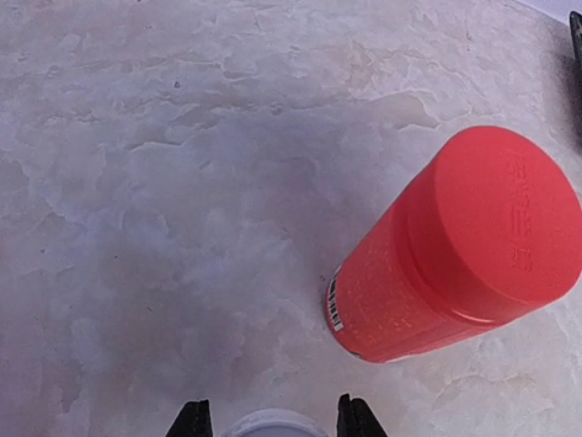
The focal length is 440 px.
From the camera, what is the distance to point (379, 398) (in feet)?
0.587

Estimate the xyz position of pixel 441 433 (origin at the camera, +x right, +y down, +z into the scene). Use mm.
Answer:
(70, 99, 175)

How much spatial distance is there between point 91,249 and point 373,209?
0.138 metres

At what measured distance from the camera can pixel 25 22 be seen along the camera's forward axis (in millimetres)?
237

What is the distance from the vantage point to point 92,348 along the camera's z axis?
0.546 feet

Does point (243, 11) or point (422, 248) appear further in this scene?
point (243, 11)

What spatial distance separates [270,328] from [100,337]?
74 millimetres

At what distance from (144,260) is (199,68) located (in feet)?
0.391

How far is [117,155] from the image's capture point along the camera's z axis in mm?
207

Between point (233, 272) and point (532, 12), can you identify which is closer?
point (233, 272)

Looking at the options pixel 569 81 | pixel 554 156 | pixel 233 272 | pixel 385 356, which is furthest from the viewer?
pixel 569 81

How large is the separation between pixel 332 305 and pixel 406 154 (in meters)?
0.105

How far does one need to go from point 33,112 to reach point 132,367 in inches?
5.93

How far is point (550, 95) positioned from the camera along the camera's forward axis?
0.292 meters

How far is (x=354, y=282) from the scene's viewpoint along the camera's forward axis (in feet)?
0.502

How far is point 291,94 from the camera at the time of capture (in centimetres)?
24.2

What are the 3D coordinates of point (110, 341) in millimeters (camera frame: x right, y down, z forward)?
(-76, 53, 170)

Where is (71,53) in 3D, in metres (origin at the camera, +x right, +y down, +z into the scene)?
(-0.134, -0.101, 0.230)

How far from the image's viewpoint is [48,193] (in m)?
0.191

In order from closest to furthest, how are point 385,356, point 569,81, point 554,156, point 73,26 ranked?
point 385,356 → point 73,26 → point 554,156 → point 569,81

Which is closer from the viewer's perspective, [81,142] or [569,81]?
[81,142]

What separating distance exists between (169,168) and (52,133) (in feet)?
0.230

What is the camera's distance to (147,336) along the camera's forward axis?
173 millimetres
